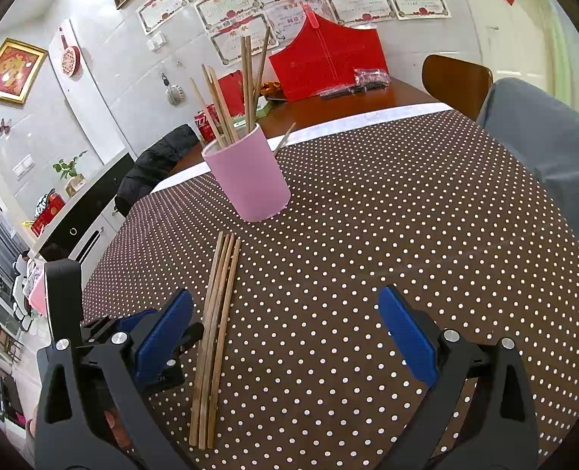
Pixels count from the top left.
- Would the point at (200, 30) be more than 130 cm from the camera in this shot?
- no
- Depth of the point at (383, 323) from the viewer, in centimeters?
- Maybe 15.9 cm.
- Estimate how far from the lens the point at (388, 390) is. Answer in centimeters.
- Looks like 12.2 cm.
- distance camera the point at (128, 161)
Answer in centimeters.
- I'd say 117.0 cm.
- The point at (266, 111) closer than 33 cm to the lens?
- no
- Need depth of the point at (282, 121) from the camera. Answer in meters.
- It's about 0.613 m away.
